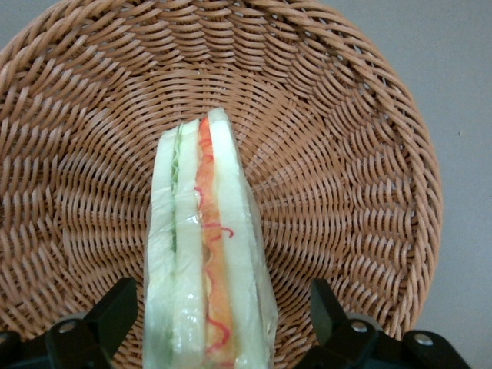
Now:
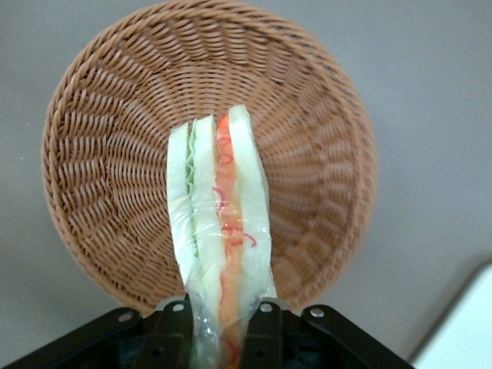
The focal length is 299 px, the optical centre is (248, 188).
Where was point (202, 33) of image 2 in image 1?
[206, 22]
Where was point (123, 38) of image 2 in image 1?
[89, 17]
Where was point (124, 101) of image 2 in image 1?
[87, 110]
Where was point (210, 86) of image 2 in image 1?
[210, 97]
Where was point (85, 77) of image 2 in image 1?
[27, 69]
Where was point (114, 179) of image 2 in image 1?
[65, 218]
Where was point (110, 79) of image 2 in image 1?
[67, 77]
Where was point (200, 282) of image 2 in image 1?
moved
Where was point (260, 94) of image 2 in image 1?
[279, 112]
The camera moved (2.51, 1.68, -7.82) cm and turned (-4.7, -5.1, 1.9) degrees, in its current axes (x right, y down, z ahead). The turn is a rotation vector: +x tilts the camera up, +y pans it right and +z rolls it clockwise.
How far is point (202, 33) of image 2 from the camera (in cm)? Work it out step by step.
In image 1: (206, 22)
Lens distortion: small
Without the rotation = (206, 22) rotated by (4.7, 5.1, -1.9) degrees = (225, -9)
Disparity in y = -9 - 33 = -42 px
Pixels from centre = -9 - 188 = -197 px
Depth = (focal length * move down - pixels from centre * move ahead) / disparity = (299 * 1.68 - (-197) * (-7.82)) / (-42) = (502.32 - 1540.54) / (-42) = -1038.22 / (-42) = 24.7 cm
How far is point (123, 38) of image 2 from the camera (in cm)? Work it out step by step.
In image 1: (89, 17)
Lens distortion: small
Without the rotation = (89, 17) rotated by (4.7, 5.1, -1.9) degrees = (109, -4)
Disparity in y = -4 - 38 = -42 px
Pixels from centre = -4 - 188 = -192 px
Depth = (focal length * move down - pixels from centre * move ahead) / disparity = (299 * 1.68 - (-192) * (-7.82)) / (-42) = (502.32 - 1501.44) / (-42) = -999.12 / (-42) = 23.8 cm
